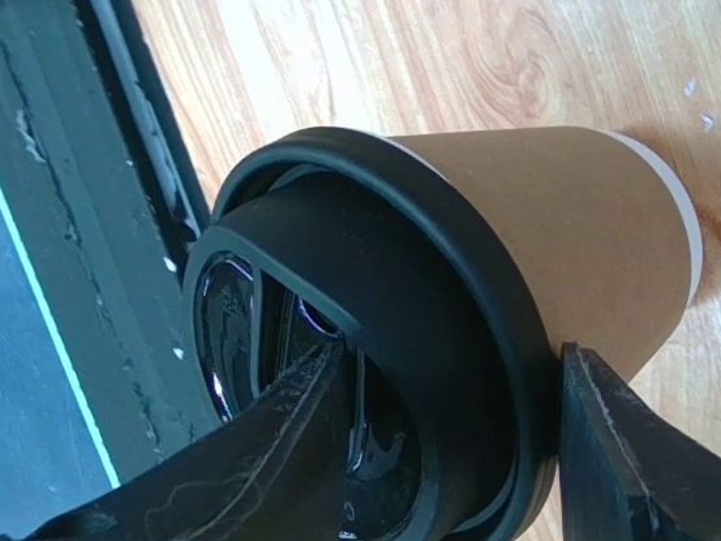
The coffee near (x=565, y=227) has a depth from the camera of 15 cm.
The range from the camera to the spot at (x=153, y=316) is 41 cm.
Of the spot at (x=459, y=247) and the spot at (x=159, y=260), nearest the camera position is the spot at (x=459, y=247).
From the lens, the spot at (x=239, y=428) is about 11 cm away.
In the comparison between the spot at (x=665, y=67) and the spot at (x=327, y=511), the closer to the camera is the spot at (x=327, y=511).
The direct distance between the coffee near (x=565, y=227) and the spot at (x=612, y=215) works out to 2 cm.
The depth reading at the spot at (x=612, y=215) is 17 cm.
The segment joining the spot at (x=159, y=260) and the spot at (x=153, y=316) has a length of 3 cm.
